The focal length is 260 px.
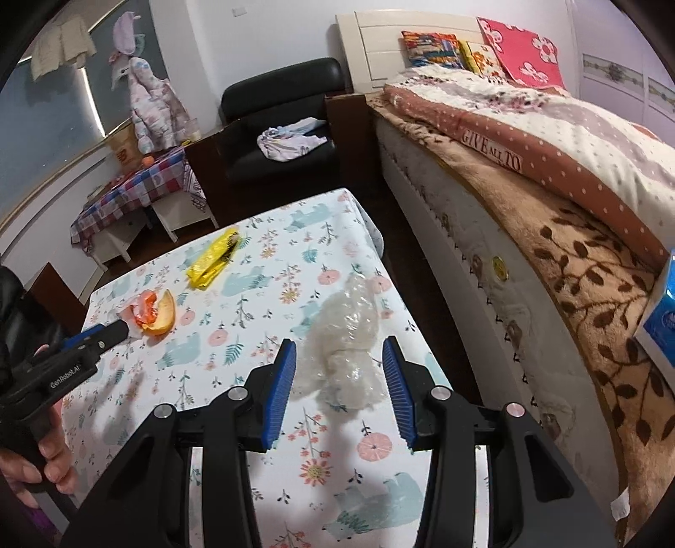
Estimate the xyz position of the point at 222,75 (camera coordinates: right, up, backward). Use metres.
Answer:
(-0.817, 1.417, -1.267)

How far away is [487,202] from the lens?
335 mm

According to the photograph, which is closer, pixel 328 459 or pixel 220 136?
pixel 328 459

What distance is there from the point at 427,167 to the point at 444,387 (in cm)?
62.8

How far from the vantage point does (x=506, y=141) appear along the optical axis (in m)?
0.313

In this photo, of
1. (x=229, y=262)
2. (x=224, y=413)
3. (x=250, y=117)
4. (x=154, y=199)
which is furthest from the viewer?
(x=250, y=117)

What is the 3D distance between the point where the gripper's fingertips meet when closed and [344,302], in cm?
5.8

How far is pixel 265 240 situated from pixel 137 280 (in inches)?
9.61

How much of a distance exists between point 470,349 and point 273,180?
1075 millimetres

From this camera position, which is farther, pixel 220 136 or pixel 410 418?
pixel 220 136

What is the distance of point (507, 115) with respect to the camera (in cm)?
34.7

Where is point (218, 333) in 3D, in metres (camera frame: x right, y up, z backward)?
(-0.123, -0.057, -0.241)

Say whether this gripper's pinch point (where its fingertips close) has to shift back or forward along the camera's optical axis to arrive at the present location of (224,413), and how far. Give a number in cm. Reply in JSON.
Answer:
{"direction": "back", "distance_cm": 6.4}

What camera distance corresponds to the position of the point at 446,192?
514 mm

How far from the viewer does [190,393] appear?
0.196 m

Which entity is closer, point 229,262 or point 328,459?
point 328,459

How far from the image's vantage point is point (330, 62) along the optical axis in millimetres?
1217

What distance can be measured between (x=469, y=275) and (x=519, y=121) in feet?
1.064

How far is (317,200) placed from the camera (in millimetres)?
365

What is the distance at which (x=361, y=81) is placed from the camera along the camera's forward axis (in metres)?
1.291

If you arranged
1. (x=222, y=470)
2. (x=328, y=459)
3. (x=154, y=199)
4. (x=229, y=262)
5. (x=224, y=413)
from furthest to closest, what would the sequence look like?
(x=154, y=199) > (x=229, y=262) > (x=328, y=459) > (x=224, y=413) > (x=222, y=470)

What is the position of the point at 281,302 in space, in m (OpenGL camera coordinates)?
(-0.057, -0.024, -0.255)

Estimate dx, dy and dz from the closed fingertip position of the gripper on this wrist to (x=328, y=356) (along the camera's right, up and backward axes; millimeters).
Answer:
(-8, -17, -41)

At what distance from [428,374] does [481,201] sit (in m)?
0.364

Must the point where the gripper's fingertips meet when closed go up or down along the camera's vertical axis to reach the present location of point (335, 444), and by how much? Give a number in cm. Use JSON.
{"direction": "down", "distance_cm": 7.7}

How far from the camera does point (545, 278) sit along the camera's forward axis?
0.747 feet

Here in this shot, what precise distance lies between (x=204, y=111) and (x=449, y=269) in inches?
71.35
